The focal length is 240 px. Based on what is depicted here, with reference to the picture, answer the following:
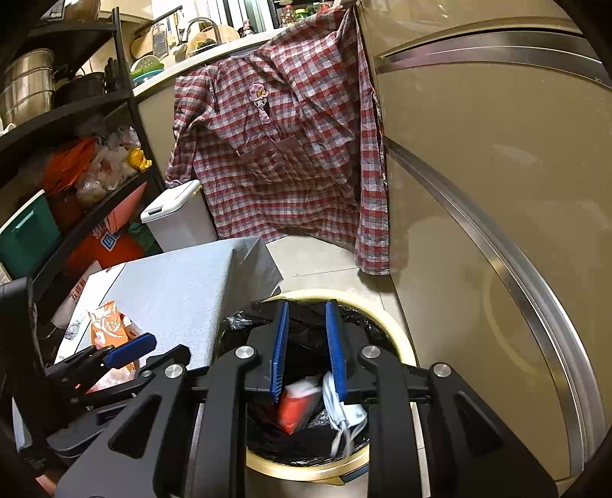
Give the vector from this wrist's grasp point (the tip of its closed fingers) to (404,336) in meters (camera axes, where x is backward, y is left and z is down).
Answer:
(-0.142, -0.127, 0.074)

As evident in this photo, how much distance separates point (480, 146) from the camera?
151 mm

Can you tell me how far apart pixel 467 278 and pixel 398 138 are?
0.270 metres

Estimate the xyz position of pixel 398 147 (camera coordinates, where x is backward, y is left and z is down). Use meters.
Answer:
(-0.370, -0.167, -0.187)

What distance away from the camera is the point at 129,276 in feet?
1.500

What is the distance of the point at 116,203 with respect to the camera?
1.932 ft

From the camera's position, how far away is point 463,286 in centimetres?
22.9

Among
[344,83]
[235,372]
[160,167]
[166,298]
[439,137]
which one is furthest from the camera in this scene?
[160,167]

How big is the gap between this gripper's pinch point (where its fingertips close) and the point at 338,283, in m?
0.642

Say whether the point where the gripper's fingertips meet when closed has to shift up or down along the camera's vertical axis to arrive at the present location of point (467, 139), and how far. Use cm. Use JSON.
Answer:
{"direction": "up", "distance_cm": 14.4}

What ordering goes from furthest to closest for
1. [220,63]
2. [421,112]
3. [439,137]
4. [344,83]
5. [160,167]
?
1. [160,167]
2. [220,63]
3. [344,83]
4. [421,112]
5. [439,137]

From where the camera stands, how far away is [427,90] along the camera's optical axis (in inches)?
8.23

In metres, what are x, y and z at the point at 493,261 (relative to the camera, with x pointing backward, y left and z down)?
(-0.166, -0.172, 0.010)

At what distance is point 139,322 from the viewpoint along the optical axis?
1.098 ft

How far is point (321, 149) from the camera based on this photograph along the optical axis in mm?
539

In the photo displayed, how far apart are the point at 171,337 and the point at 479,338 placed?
413 millimetres

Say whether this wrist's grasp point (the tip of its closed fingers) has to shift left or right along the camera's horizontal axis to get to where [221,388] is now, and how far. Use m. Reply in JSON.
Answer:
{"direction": "left", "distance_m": 0.025}

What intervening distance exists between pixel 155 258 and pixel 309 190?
0.559 m

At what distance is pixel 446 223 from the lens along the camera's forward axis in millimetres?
256

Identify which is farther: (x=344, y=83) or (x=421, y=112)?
(x=344, y=83)

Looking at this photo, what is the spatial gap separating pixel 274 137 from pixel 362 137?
1.119ft

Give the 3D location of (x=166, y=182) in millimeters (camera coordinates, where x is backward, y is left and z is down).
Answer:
(-829, 583, -285)

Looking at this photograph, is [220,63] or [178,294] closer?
[178,294]

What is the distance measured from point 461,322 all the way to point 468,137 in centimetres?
21.3

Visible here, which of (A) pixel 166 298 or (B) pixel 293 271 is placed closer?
(A) pixel 166 298

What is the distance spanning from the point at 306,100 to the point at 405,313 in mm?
549

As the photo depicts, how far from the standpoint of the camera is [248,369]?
0.226 ft
